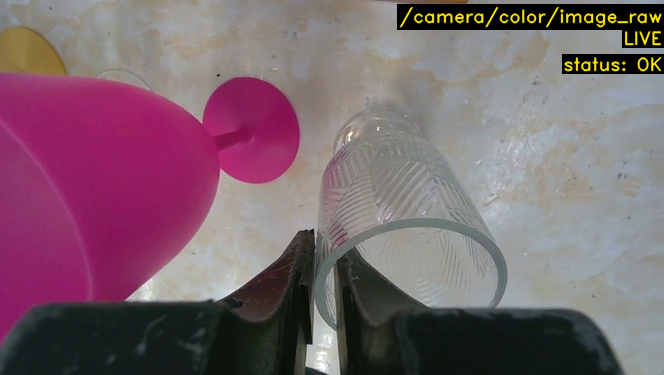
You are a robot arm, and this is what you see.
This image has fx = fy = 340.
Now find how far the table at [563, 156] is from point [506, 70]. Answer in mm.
Approximately 61 millimetres
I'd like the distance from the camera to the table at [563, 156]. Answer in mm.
Approximately 197 millimetres
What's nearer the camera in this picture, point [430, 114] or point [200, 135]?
Point [200, 135]
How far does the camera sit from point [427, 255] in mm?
Approximately 151 millimetres
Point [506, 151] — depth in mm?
Approximately 204 millimetres
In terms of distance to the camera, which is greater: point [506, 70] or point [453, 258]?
Point [506, 70]
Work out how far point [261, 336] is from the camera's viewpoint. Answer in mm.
Approximately 45 millimetres
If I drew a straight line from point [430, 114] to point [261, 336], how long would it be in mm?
Approximately 190 millimetres
